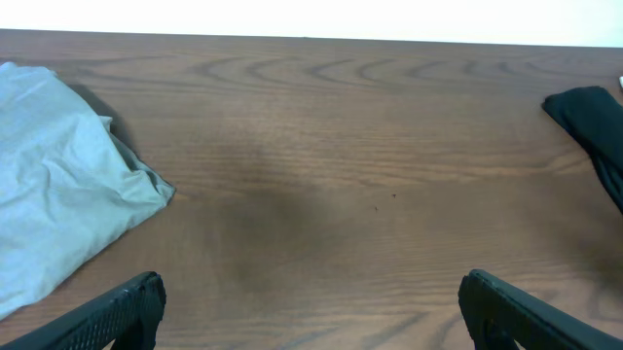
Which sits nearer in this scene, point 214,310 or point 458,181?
point 214,310

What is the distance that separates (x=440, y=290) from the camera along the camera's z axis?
0.41 meters

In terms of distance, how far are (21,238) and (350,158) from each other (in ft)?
1.32

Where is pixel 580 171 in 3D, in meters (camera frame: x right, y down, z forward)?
(0.466, -0.007, 0.546)

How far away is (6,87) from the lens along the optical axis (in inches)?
14.51

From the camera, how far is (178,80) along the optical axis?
53.3cm

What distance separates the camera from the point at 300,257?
404 millimetres

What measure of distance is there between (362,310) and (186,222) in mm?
248

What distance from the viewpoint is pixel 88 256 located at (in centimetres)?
34.2

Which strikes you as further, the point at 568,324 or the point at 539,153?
the point at 539,153

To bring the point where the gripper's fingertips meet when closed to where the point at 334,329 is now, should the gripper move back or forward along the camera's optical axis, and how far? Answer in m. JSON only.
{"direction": "forward", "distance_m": 0.271}

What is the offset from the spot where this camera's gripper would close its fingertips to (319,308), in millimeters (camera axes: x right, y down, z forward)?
(8, 125, 280)

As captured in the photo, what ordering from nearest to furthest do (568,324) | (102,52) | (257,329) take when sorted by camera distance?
(568,324) → (257,329) → (102,52)

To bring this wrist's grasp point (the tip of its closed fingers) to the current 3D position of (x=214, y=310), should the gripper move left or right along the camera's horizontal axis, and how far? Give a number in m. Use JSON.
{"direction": "left", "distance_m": 0.112}

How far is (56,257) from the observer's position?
32.0 cm

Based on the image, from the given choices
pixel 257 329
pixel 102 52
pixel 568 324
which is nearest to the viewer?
pixel 568 324

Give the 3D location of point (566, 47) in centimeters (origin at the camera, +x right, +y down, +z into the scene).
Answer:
(60.5, -30.9, 75.0)

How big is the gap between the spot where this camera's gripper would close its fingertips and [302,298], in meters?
0.30

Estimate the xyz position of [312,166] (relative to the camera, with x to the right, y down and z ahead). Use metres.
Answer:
(-0.001, -0.013, 0.478)

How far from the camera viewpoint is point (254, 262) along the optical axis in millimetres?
392

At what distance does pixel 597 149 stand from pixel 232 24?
27.65 inches

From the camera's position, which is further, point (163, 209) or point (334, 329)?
point (163, 209)

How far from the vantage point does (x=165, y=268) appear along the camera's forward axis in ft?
1.23

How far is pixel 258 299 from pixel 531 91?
662 mm

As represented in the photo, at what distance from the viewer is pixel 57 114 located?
35.8 centimetres

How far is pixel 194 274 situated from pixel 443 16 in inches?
25.93

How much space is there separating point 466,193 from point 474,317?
444 mm
